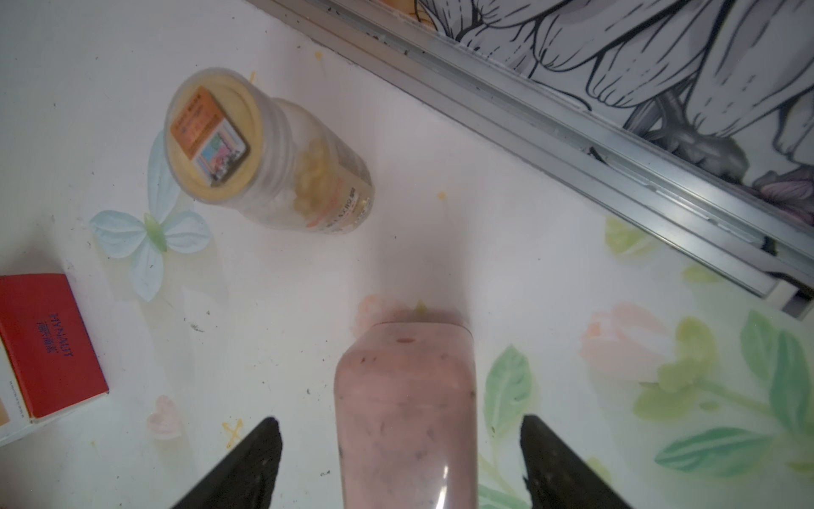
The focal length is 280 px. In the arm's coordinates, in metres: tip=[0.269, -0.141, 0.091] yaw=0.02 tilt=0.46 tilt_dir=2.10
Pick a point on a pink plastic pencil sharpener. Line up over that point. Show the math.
Pink plastic pencil sharpener: pixel (405, 397)
Going straight down, the gripper lands at: (404, 420)
Offset right in the image ≈ 0.001 m
Offset up in the image ≈ 0.007 m
Image right, in the arm's axes = (cos(yaw), sin(yaw)) = (cos(0.02), sin(0.02)) = (1.000, 0.020)
Image up, in the arm's axes = (-sin(yaw), cos(yaw)) = (-0.020, 1.000)
Move = offset right × image right + offset up × image up = 0.001 × (1.000, 0.020) + 0.007 × (-0.020, 1.000) = (0.001, 0.007) m
Target = tip + move = (0.269, -0.141) + (0.001, 0.007) = (0.270, -0.134) m
Distance to move = √(0.001² + 0.007²) = 0.007 m
Already lined up (within 0.02 m)? 0.007 < 0.02, so yes
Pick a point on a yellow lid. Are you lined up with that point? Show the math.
Yellow lid: pixel (264, 154)
Going straight down, the gripper lands at: (404, 420)
Offset right in the image ≈ -0.042 m
Offset up in the image ≈ 0.084 m
Image right, in the arm's axes = (cos(yaw), sin(yaw)) = (cos(0.02), sin(0.02)) = (1.000, 0.020)
Image up, in the arm's axes = (-sin(yaw), cos(yaw)) = (-0.020, 1.000)
Move = offset right × image right + offset up × image up = -0.042 × (1.000, 0.020) + 0.084 × (-0.020, 1.000) = (-0.044, 0.083) m
Target = tip + move = (0.269, -0.141) + (-0.044, 0.083) = (0.225, -0.058) m
Distance to move = √((-0.044)² + 0.083²) = 0.094 m
Lined up (within 0.02 m)? 0.094 ≥ 0.02, so no
